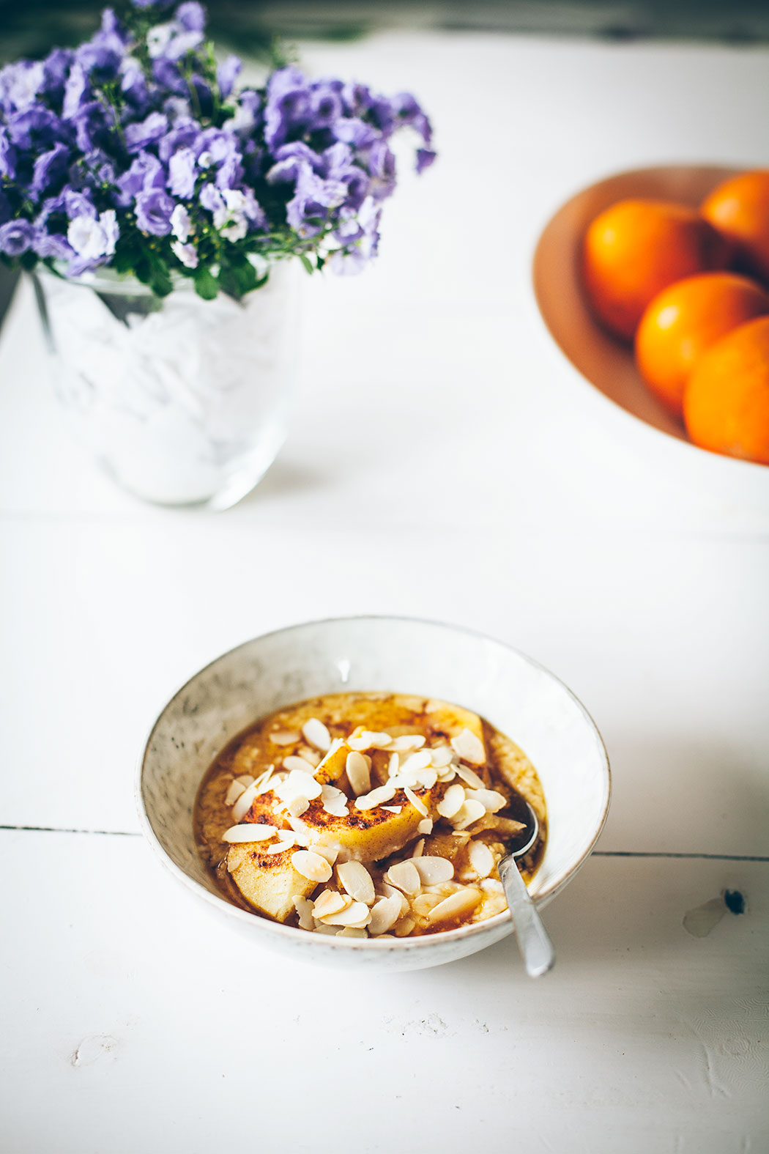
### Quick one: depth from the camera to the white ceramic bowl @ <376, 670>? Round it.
Looks like 46 cm.

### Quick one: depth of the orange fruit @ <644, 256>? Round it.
Looks like 66 cm.

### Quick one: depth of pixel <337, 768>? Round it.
Looks like 40 cm.

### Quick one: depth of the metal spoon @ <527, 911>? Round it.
Looks like 35 cm.

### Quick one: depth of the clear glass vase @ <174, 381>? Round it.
Looks like 52 cm.

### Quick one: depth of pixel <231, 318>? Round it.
Looks like 52 cm.

